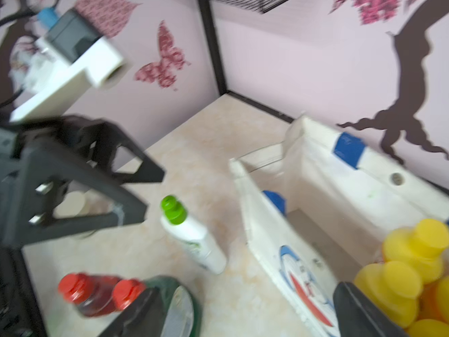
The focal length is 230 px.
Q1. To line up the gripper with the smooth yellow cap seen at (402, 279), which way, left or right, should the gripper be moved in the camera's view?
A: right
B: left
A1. A: right

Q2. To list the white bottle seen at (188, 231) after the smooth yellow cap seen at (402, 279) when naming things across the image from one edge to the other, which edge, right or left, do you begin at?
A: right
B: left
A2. A: right

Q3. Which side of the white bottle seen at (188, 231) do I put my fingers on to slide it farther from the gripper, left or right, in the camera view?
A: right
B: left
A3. A: right

